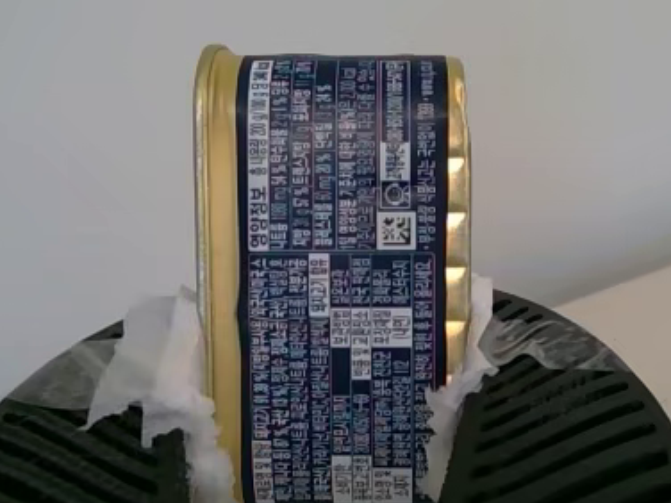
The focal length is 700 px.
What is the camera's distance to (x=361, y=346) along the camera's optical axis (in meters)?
0.111

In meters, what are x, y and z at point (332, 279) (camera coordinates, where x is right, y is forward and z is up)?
(0.000, 0.111, -0.005)

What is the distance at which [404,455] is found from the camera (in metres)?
0.111

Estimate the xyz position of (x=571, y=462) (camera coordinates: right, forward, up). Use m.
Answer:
(0.030, 0.086, -0.027)

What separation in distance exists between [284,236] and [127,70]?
0.294 m

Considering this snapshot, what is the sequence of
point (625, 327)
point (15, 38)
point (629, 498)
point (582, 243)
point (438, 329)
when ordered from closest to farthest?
1. point (629, 498)
2. point (438, 329)
3. point (15, 38)
4. point (625, 327)
5. point (582, 243)

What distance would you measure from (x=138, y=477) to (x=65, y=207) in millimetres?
322

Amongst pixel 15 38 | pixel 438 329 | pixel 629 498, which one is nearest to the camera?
pixel 629 498

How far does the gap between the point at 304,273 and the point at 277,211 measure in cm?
1.1

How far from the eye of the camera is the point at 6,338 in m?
0.389

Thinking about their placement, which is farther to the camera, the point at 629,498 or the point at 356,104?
the point at 356,104

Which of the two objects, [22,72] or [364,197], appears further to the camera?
[22,72]

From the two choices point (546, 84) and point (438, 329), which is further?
point (546, 84)

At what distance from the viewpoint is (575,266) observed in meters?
0.520

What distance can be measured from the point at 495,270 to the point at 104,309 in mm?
262

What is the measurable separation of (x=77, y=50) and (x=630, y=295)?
36.6 centimetres

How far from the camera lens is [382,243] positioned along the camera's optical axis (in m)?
0.110

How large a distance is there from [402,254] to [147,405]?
44mm

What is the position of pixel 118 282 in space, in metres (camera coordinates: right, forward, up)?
(-0.122, 0.403, -0.018)

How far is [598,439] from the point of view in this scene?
8.8 cm

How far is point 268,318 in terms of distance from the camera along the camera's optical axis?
0.111m

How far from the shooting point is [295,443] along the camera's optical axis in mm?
112

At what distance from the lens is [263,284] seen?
0.112 metres
